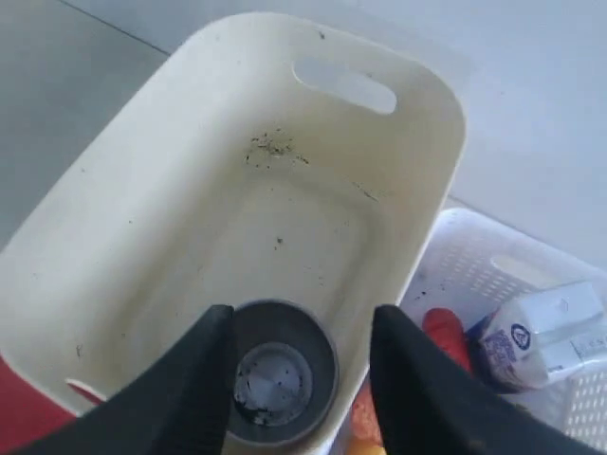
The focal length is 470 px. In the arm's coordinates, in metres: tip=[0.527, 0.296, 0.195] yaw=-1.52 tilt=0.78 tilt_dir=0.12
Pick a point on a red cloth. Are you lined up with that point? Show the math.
Red cloth: at (30, 416)
Where the gripper would land if it went straight down: (313, 385)
Offset right in the image ≈ -0.188 m
Offset up in the image ≈ -0.020 m
Image right, in the arm's axes = (cos(yaw), sin(yaw)) = (cos(-1.52), sin(-1.52)) = (0.051, -0.999)
Image up, in the arm's axes = (-sin(yaw), cos(yaw)) = (0.999, 0.051)
Move = offset right × image right + offset up × image up = -0.188 × (0.051, -0.999) + (-0.020) × (0.999, 0.051) = (-0.030, 0.187) m
Goal = tip + move = (0.527, 0.296) + (-0.030, 0.187) = (0.497, 0.483) m
Distance to move = √((-0.030)² + 0.187²) = 0.189 m
Lined up (within 0.02 m)? 0.189 ≥ 0.02, so no
